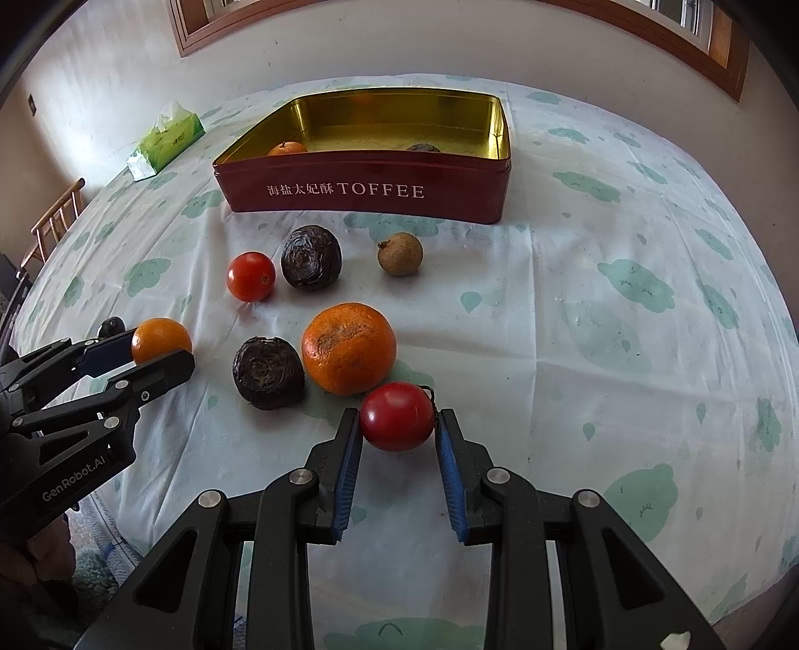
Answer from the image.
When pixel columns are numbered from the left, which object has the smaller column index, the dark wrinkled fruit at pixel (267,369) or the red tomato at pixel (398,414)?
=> the dark wrinkled fruit
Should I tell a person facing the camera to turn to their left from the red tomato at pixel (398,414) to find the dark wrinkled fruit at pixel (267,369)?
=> no
